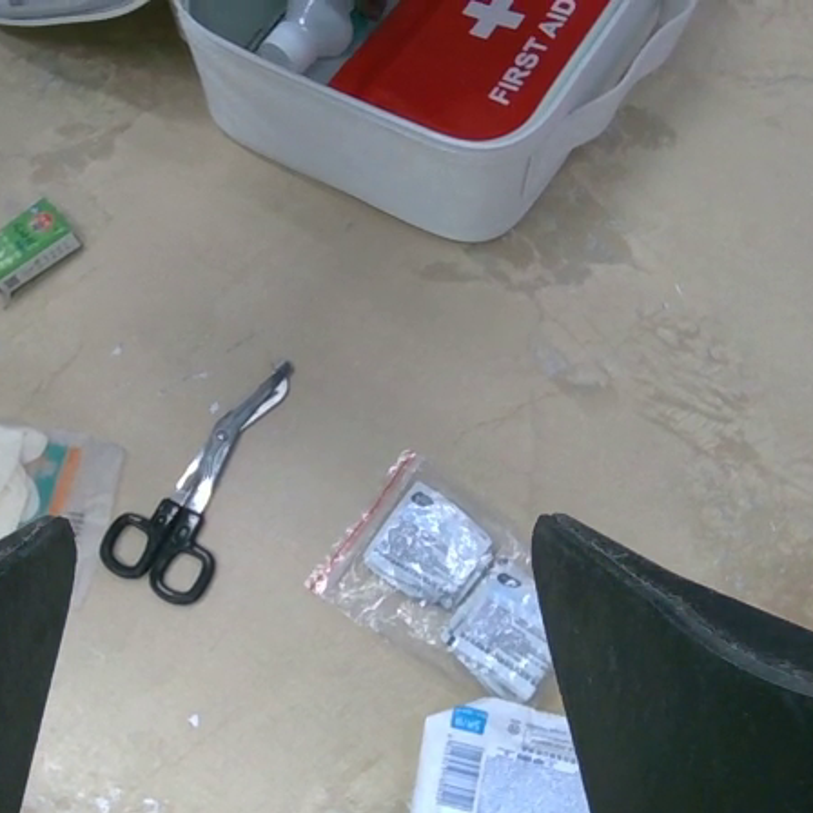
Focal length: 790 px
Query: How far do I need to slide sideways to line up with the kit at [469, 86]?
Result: 9.3 cm right
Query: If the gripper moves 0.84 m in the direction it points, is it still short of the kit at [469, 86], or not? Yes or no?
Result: no
